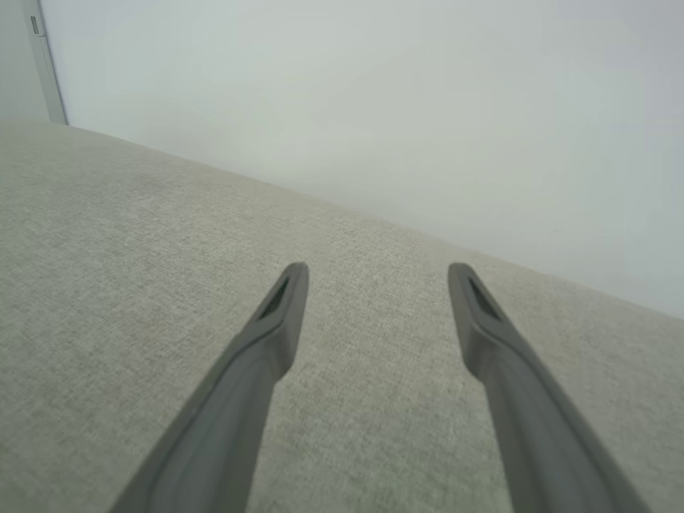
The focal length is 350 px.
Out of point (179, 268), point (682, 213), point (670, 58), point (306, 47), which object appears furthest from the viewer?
point (306, 47)

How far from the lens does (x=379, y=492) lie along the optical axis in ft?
0.363

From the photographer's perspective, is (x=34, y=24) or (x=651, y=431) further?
(x=34, y=24)

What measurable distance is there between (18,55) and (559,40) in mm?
973

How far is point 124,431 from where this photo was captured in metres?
0.122

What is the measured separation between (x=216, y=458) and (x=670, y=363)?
24.6 centimetres

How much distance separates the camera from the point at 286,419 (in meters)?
0.130

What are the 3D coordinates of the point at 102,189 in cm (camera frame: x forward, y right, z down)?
(28.7, -18.9, -5.4)

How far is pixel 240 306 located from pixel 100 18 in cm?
78.4

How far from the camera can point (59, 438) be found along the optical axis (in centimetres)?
11.8

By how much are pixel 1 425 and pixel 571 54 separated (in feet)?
1.660

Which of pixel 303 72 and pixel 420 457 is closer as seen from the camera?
pixel 420 457

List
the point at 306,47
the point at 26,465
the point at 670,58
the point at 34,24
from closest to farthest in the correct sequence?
the point at 26,465
the point at 670,58
the point at 306,47
the point at 34,24

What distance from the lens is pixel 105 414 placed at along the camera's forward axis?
0.415 feet

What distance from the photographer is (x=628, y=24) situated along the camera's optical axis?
31.0 centimetres

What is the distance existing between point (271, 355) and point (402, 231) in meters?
0.232

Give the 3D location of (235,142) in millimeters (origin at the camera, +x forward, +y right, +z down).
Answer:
(617, -184, -200)

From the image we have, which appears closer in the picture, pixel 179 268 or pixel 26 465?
pixel 26 465

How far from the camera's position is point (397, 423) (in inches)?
5.20

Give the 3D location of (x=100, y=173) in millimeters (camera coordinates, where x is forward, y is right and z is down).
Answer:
(318, -212, -73)

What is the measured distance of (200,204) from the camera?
284mm

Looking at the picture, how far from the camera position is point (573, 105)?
359 mm

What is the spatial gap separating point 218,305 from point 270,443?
80 mm
